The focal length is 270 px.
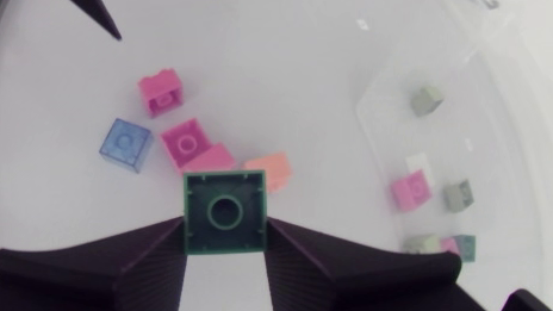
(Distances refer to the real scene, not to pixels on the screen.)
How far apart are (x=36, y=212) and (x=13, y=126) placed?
0.091 metres

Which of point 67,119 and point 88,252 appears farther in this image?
point 67,119

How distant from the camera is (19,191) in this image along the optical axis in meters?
0.148

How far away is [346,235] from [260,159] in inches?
4.08

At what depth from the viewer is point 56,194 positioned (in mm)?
161

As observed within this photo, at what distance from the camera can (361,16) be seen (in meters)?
0.351

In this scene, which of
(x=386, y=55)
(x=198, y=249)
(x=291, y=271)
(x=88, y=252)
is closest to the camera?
(x=88, y=252)

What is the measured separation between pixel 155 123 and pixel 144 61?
0.228 ft

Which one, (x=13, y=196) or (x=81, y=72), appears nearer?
(x=13, y=196)

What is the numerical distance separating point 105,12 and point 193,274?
187mm

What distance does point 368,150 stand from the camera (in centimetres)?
26.1

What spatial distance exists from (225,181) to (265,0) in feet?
0.945

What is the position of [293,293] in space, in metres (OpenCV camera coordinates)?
(0.006, 0.037, 0.066)

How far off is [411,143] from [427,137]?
2.4cm

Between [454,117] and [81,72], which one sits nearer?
[454,117]

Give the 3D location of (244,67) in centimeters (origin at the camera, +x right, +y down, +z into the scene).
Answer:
(-2.9, -8.6, 25.2)

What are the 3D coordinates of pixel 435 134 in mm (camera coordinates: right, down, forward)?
(122, -15, 181)

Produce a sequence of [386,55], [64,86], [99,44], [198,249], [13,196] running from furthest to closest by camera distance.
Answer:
[386,55] > [99,44] > [64,86] > [13,196] > [198,249]

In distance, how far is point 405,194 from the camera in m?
0.234

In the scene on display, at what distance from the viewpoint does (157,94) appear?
0.184 meters

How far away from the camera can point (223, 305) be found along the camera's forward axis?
0.575 ft

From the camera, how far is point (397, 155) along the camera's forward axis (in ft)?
0.803

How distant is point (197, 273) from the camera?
7.02 inches
